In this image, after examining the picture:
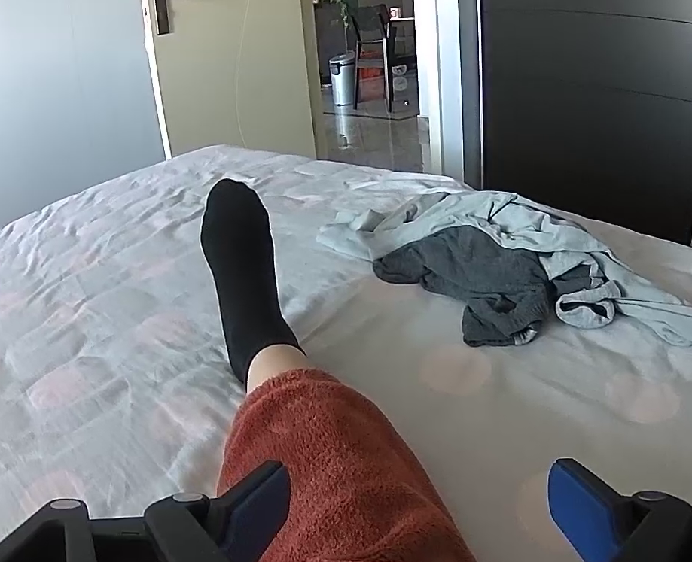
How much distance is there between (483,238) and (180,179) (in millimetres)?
856

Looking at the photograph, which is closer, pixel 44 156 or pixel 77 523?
pixel 77 523

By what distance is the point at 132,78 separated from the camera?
197.6 centimetres

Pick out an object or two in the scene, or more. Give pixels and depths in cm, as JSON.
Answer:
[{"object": "black sock", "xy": [239, 262], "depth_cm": 51.4}, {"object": "dark grey garment", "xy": [480, 277], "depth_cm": 59.3}, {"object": "crumpled light blue garment", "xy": [661, 300], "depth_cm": 52.5}, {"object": "rust-red fleece trouser", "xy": [345, 490], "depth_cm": 28.5}, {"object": "bed", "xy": [44, 315], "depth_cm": 72.8}]

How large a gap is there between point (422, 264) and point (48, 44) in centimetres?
183.2

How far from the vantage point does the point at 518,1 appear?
1.660 meters

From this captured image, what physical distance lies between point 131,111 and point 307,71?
859mm

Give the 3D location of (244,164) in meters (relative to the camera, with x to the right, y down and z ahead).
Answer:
(-0.243, -0.276, 1.296)

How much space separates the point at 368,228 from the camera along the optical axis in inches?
29.29

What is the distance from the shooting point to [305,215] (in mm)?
914

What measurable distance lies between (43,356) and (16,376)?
4.4 cm

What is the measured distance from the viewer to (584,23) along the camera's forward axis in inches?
59.73

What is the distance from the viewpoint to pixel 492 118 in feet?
6.372

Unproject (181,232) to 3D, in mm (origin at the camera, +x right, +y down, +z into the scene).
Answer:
(-277, -84, 919)

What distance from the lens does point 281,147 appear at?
8.241 ft

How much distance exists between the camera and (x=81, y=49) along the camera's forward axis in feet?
5.962

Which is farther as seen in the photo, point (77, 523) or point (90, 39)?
point (90, 39)

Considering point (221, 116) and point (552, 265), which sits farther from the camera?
point (221, 116)
